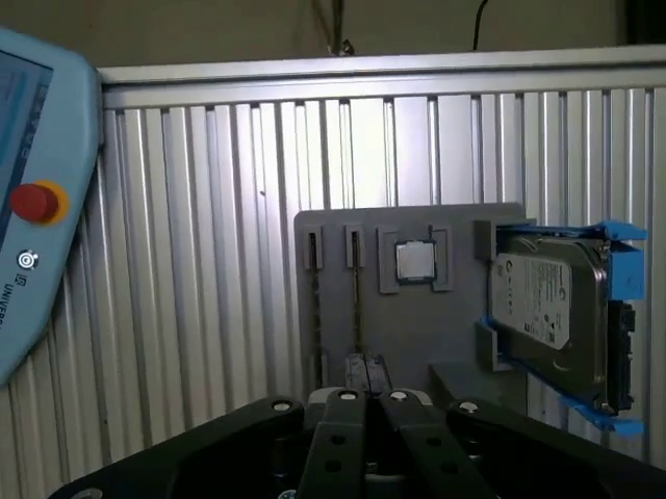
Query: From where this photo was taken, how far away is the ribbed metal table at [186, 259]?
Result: I'd estimate 37.1 centimeters.
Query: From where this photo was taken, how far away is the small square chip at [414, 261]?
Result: I'd estimate 35.6 centimeters.
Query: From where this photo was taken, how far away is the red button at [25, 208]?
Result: I'd estimate 31.5 centimeters.
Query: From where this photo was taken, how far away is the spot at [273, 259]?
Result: I'd estimate 37.2 centimeters.
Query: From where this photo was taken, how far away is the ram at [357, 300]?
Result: I'd estimate 36.6 centimeters.
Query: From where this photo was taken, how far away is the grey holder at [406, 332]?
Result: I'd estimate 37.1 centimeters.
